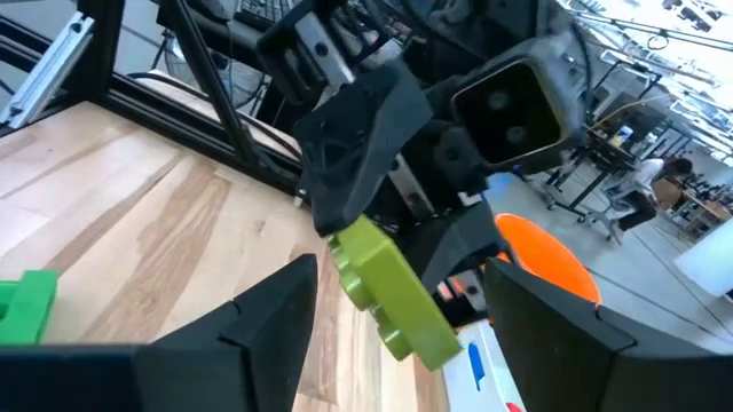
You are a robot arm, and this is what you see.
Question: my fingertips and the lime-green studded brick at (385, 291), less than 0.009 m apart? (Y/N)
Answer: N

